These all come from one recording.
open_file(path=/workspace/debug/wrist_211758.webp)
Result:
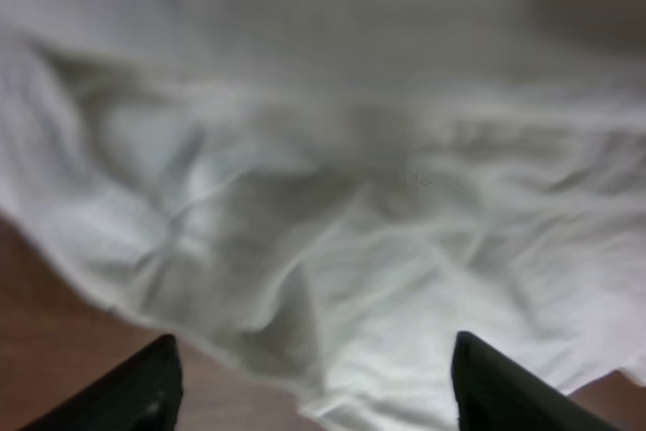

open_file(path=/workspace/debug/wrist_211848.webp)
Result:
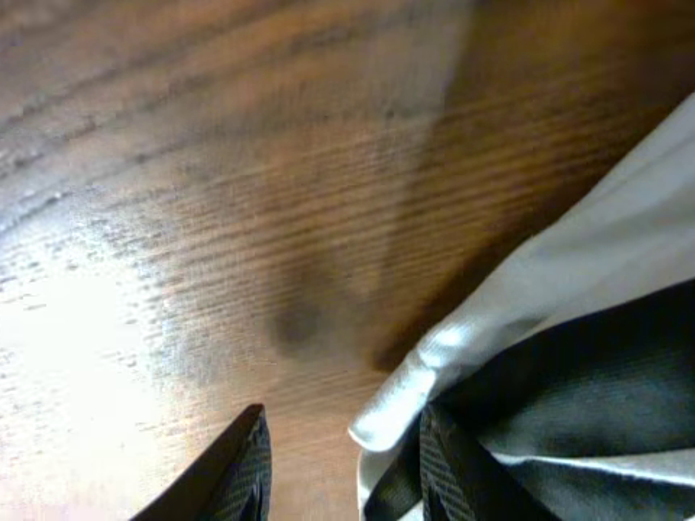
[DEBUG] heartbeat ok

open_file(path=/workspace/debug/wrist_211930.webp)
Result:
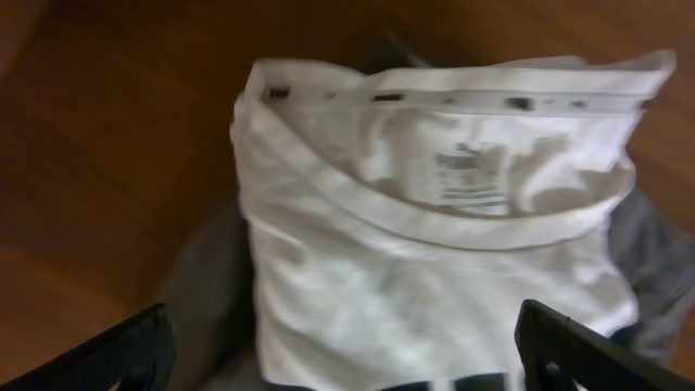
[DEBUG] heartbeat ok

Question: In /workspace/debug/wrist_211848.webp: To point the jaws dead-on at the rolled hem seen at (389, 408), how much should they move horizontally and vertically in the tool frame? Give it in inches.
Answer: 0.4 in right, then 0.1 in up.

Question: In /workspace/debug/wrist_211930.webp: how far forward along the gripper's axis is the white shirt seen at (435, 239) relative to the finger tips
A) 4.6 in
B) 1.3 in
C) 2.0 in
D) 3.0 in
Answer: C)

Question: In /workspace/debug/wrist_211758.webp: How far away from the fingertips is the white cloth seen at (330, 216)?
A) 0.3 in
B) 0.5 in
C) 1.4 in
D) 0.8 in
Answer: C)

